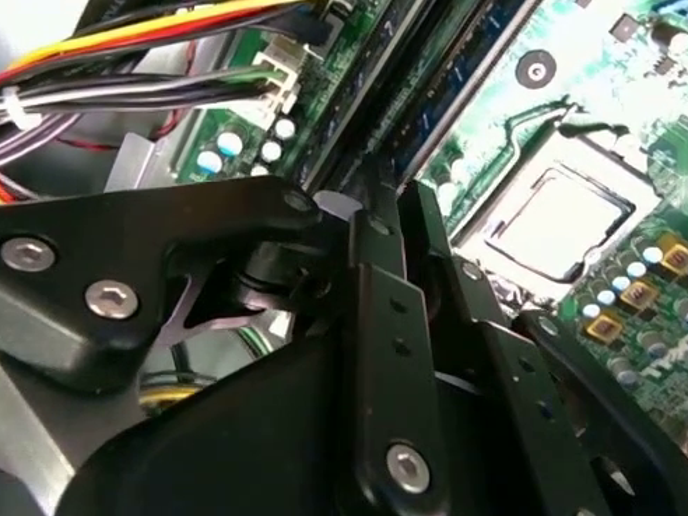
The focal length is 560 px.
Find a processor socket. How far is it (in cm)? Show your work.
Location: (569, 202)
Opposite edges: (502, 278), (612, 155)
Apparent span = √((612 − 502)² + (278 − 155)²) = 165 px
Actual span ≈ 5.5 cm
Distance = focal length × actual span ÷ apparent span = 560 × 5.5 ÷ 165 = 18.7 cm
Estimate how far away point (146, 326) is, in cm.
7.1
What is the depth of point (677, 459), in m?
0.094
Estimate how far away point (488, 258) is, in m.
0.194
